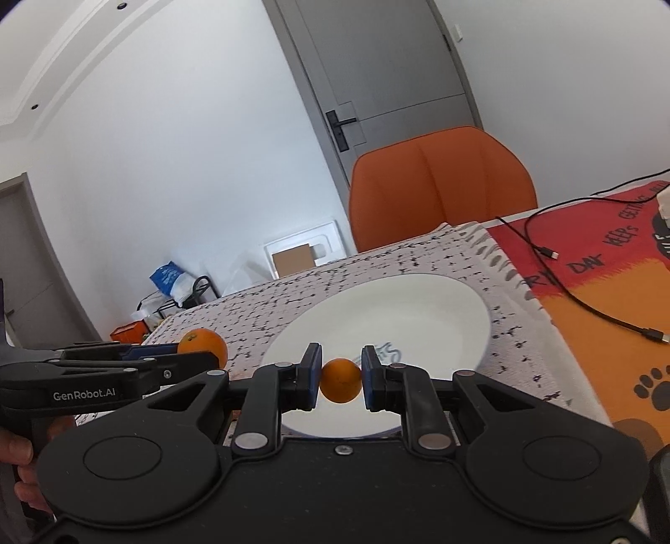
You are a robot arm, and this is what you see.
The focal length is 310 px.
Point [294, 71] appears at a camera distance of 1.42 m.
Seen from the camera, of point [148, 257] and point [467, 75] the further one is point [148, 257].
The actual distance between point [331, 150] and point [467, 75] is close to 0.87 m.
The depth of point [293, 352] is 0.30 m.
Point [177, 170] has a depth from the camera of 1.70 m.
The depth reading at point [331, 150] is 1.60 m.
